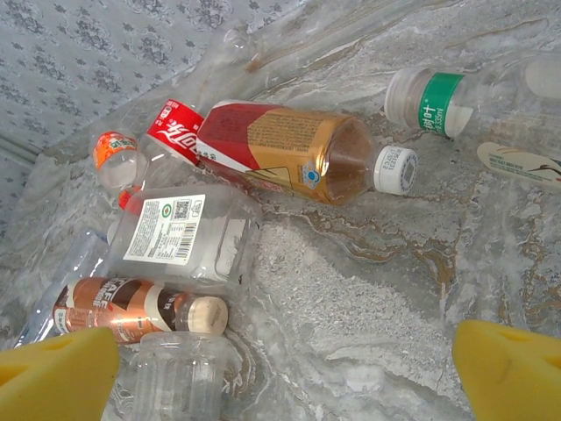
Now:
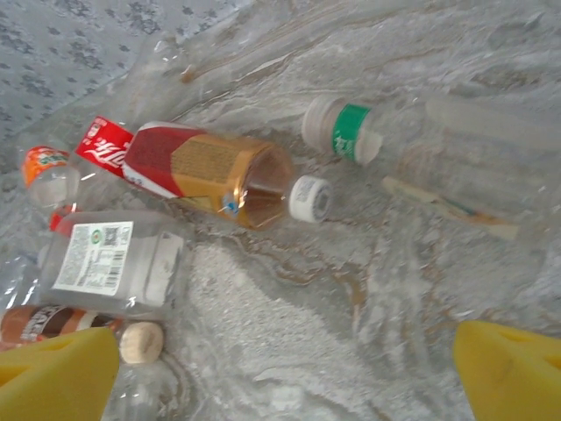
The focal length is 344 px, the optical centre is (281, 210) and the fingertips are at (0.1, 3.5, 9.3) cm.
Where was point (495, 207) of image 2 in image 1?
out of view
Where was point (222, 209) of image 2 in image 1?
[300, 179]
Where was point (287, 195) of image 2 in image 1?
[371, 165]
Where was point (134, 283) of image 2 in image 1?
[205, 254]
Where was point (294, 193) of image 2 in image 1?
[379, 161]
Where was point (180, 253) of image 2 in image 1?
[247, 230]
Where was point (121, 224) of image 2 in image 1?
[192, 197]
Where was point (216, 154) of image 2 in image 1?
[297, 125]
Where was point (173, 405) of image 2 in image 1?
[237, 382]
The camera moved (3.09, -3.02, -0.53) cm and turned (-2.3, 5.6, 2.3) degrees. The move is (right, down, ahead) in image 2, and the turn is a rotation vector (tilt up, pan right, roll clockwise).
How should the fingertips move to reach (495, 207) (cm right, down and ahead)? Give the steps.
Match in image 1: out of view, so can't triangulate
Depth by eye ≈ 20.9 cm
Right of the camera = (x - centre x) × depth / focal length = (495 - 281) × 20.9 / 344 = 13.0 cm
Down from the camera = (y - centre y) × depth / focal length = (207 - 210) × 20.9 / 344 = -0.2 cm
From the fingertips = (right, down, depth) - fingertips = (13.0, -0.2, 20.9) - (0.1, 3.5, 9.3) = (12.9, -3.7, 11.6) cm
Between the fingers? no
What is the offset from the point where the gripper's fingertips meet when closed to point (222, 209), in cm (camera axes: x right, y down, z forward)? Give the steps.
Match in image 1: (300, 179)
Lens distortion: small
With the camera's turn undone = (300, 179) rotated by (2.3, -5.6, -2.3) degrees = (265, 165)
Shift in y = 165 - 209 = -44 px
Pixels from centre = 165 - 210 = -45 px
Depth = (focal length × move down - pixels from centre × move ahead) / shift = (344 × (-3.02) - (-45) × (-0.53)) / (-44) = (-1038.88 - 23.85) / (-44) = -1062.73 / (-44) = 24.2 cm
Right of the camera = (x - centre x) × depth / focal length = (222 - 281) × 24.2 / 344 = -4.2 cm
Down from the camera = (y - centre y) × depth / focal length = (209 - 210) × 24.2 / 344 = -0.1 cm
From the fingertips = (right, down, depth) - fingertips = (-4.2, -0.1, 24.2) - (0.1, 3.5, 9.3) = (-4.3, -3.6, 14.9) cm
Between the fingers? no
